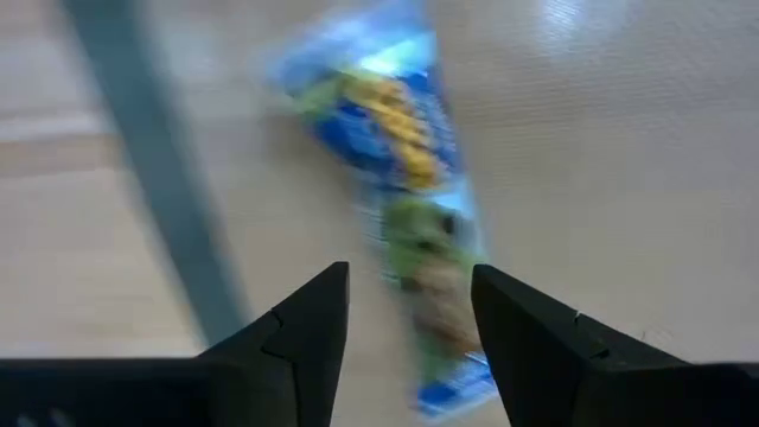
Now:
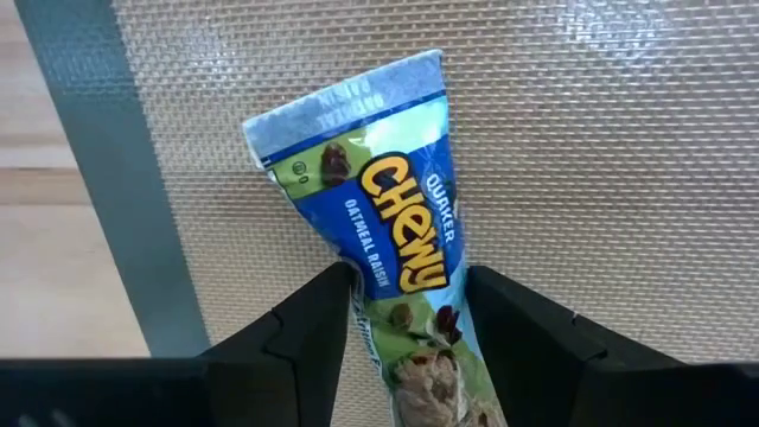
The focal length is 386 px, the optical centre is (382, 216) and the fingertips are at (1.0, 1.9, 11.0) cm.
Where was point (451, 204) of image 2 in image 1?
[450, 120]
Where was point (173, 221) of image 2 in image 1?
[205, 168]
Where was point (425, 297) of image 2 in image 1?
[433, 201]
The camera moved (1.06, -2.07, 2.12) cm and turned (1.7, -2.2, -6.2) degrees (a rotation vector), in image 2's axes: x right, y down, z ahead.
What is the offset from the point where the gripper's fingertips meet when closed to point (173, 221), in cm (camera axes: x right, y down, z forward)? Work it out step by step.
Same point in image 1: (205, 168)
Lens distortion: small
Corrected for the turn = (205, 168) rotated by (-1.7, 2.2, 6.2) degrees = (229, 163)
Parallax in y = 163 - 221 = -58 px
Pixels from centre = 163 - 216 = -53 px
Depth = (focal length * move down - pixels from centre * move ahead) / parallax = (386 * (-2.07) - (-53) * 2.12) / (-58) = (-799.02 - (-112.36)) / (-58) = -686.66 / (-58) = 11.8 cm
Right of the camera = (x - centre x) * depth / focal length = (173 - 382) * 11.8 / 386 = -6.4 cm
Down from the camera = (y - centre y) * depth / focal length = (221 - 216) * 11.8 / 386 = 0.2 cm
Offset = (right, down, depth) - fingertips = (-6.4, 0.2, 11.8) - (1.0, 1.9, 11.0) = (-7.4, -1.7, 0.8) cm
Between the fingers? no
